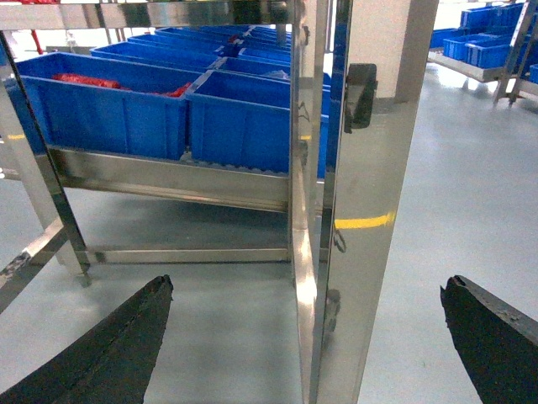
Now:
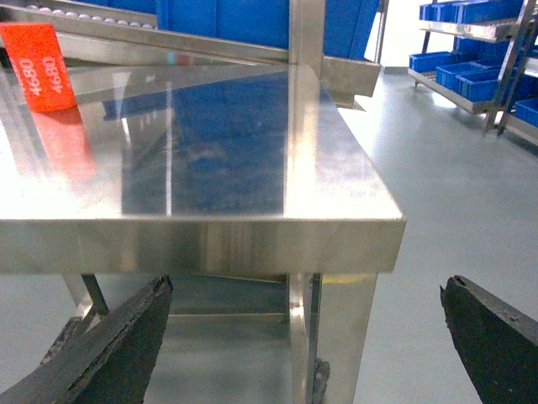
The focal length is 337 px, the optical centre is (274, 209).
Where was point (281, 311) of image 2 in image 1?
[281, 247]
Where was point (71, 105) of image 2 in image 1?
out of view
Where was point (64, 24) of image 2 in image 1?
out of view
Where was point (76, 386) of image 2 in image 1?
on the gripper
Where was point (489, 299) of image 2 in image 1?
on the gripper
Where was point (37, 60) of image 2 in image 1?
out of view
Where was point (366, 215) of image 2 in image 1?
out of view
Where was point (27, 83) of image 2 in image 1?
out of view
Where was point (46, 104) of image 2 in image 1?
out of view
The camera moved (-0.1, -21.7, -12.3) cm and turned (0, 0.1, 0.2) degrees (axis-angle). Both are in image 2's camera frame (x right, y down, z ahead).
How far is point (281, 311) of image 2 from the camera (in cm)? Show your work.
Match in image 1: (281, 247)
Lens distortion: small
Without the rotation = (281, 247) rotated by (0, -0.1, -0.2) degrees = (281, 247)
Disparity in y = 247 - 311 = -64 px
Pixels from centre = 247 - 209 = 38 px
Depth = (focal length * move down - pixels from centre * move ahead) / disparity = (337 * (-21.7) - 38 * (-12.3)) / (-64) = (-7312.9 - (-467.4)) / (-64) = -6845.5 / (-64) = 107.0 cm
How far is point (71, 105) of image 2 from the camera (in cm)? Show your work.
Match in image 1: out of view, so can't triangulate
Depth by eye ~ 39.5 cm
